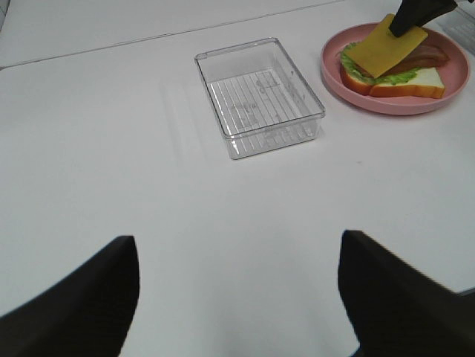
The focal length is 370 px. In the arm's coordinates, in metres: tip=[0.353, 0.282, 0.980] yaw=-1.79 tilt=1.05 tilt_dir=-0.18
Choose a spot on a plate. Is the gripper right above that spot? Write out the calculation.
Plate: pixel (386, 104)
Spot straight below the gripper: below the image
Offset right in the image ≈ 0.192 m
Offset up in the image ≈ 0.320 m
Image right, in the arm's axes = (cos(yaw), sin(yaw)) = (cos(-1.79), sin(-1.79)) = (-0.217, -0.976)
Image up, in the arm's axes = (-sin(yaw), cos(yaw)) = (0.976, -0.217)
Move = offset right · image right + offset up · image up = 0.192 · (-0.217, -0.976) + 0.320 · (0.976, -0.217) = (0.271, -0.257) m
Goal = tip + move = (0.353, 0.282) + (0.271, -0.257) = (0.624, 0.025) m
Distance to move = √(0.271² + (-0.257)²) = 0.373 m
Lined up (within 0.02 m)? 0.373 ≥ 0.02, so no
